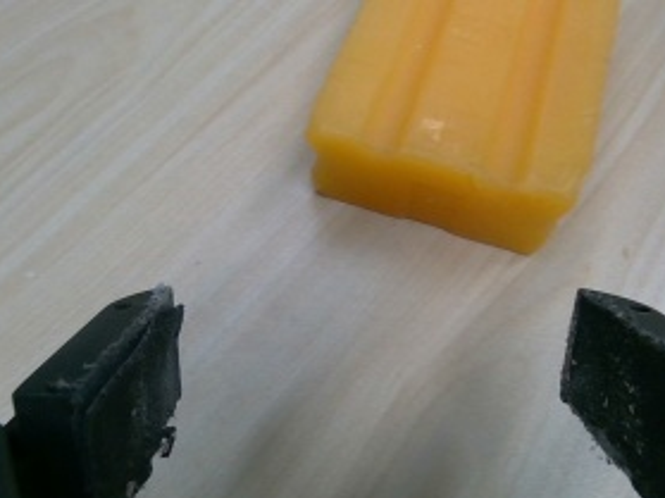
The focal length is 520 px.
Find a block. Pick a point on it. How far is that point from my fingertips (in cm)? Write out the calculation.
Where the fingertips would meet: at (370, 320), depth ≈ 11.4 cm
Block: at (470, 101), depth ≈ 13.4 cm
Forward = object depth − fingertip depth = 13.4 − 11.4 = 2.0 cm
Right of the fingertips ≈ 2.8 cm
Down from the fingertips ≈ -5.6 cm
Straight-line distance = √(forward² + right² + down²) = √(2.0² + 2.8² + (-5.6)²) = 6.6 cm
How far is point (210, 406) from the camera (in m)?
0.135
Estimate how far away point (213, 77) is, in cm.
18.0
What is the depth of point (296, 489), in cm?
12.7
